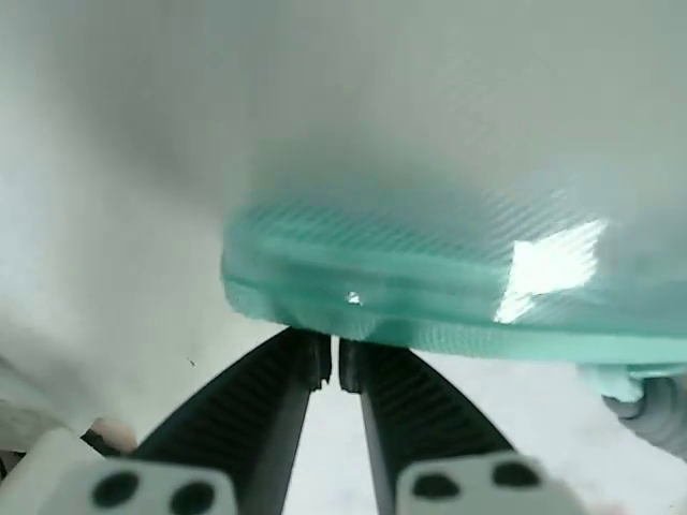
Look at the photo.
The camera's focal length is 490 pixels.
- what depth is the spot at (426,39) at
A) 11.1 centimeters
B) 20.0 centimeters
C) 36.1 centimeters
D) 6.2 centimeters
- A)
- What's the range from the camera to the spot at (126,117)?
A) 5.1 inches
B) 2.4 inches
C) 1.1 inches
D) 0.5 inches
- A)
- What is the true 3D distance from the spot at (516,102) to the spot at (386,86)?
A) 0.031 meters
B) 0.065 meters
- A)
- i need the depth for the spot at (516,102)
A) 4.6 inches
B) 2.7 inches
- A)
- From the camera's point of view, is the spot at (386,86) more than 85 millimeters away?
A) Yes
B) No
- A)
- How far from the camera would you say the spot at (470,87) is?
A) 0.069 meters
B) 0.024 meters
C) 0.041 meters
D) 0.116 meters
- D)
